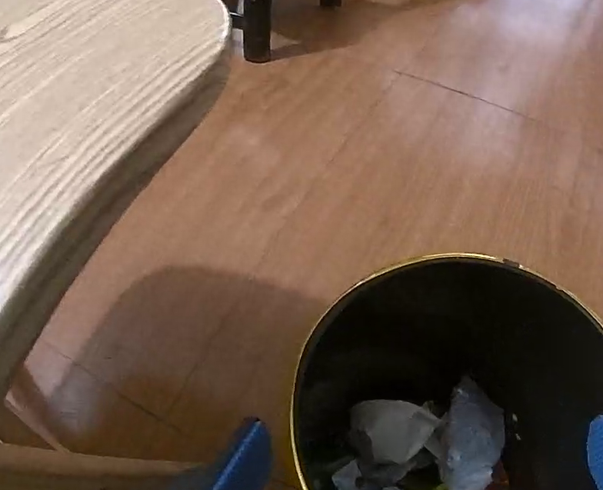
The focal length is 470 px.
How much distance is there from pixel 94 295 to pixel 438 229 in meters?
0.518

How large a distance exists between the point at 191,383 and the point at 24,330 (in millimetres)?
469

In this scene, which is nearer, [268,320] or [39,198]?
[39,198]

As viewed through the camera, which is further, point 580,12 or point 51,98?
point 580,12

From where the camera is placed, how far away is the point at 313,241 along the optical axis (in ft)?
2.223

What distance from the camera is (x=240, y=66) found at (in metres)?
0.979

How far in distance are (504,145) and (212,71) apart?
2.530 feet

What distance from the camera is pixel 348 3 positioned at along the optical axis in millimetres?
1191

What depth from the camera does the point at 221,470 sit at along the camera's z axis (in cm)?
8.7

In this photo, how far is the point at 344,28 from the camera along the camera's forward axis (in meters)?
1.091

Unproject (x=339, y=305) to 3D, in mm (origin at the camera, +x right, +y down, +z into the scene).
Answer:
(25, 40, 313)

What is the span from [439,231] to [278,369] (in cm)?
31.6

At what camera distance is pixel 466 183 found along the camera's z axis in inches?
29.33

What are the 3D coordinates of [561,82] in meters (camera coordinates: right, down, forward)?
(0.601, -0.415, 0.975)

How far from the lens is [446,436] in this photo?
408 millimetres

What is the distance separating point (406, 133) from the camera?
82.5 cm

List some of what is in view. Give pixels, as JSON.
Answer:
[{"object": "clear plastic bag", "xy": [473, 439]}]

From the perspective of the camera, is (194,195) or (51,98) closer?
(51,98)
